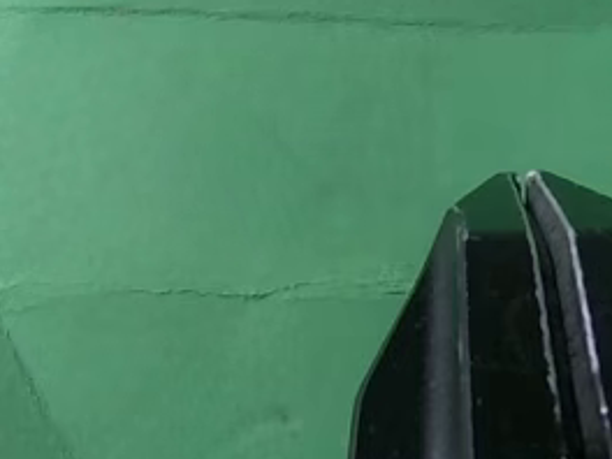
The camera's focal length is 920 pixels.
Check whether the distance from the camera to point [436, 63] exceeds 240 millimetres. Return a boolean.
false
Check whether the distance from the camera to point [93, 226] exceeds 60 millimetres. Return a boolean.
true
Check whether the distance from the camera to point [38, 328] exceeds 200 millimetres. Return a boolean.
false
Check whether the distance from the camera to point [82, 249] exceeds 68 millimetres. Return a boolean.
true
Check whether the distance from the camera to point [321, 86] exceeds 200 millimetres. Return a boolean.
false
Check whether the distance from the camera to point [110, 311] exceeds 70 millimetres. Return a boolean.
true
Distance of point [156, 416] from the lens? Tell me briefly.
Roughly 100 millimetres from the viewpoint.
